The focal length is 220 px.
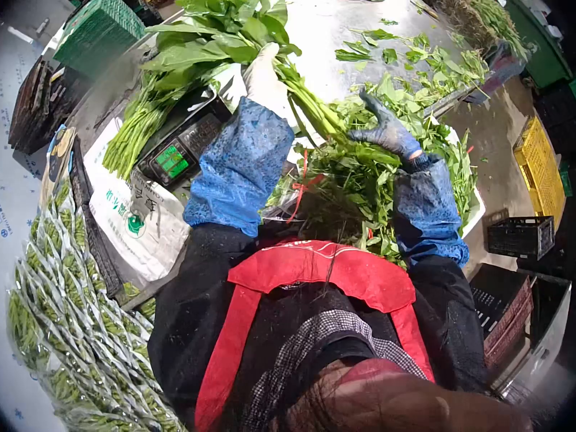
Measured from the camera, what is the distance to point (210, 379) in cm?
14.1

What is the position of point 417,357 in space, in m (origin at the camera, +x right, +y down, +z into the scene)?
(0.133, 0.142, 0.162)

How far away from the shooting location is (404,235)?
0.422 m

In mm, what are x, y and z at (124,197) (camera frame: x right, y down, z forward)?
(-604, -69, 657)

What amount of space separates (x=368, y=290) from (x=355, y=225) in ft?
1.322

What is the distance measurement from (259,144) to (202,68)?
15.2cm

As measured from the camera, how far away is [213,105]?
0.544 metres

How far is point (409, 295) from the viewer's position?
21.3cm

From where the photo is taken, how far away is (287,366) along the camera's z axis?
0.150 metres

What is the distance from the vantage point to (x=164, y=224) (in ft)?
2.103

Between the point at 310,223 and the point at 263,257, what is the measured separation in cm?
38.0

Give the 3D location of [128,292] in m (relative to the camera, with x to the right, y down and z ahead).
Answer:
(-0.615, 0.299, 0.659)

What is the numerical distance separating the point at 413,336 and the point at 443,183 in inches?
9.51

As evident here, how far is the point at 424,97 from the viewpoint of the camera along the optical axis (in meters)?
0.591

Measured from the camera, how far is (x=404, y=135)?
311mm

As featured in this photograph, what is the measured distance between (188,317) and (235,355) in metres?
0.054

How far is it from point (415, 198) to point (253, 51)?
1.136 feet

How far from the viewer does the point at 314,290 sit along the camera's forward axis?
0.833 ft
